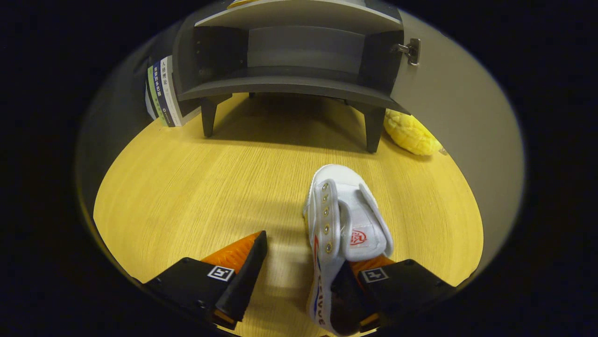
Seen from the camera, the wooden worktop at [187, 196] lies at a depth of 180 mm.
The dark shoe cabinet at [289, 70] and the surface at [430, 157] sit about 387 mm from each other.
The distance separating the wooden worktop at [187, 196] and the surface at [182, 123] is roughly 264 mm.
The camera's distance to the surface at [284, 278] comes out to 123 mm.
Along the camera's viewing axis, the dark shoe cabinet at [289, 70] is 232 mm out.
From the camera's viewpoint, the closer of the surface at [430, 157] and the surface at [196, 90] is the surface at [196, 90].
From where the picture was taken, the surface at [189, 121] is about 332 mm away.
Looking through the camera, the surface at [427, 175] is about 237 mm away.
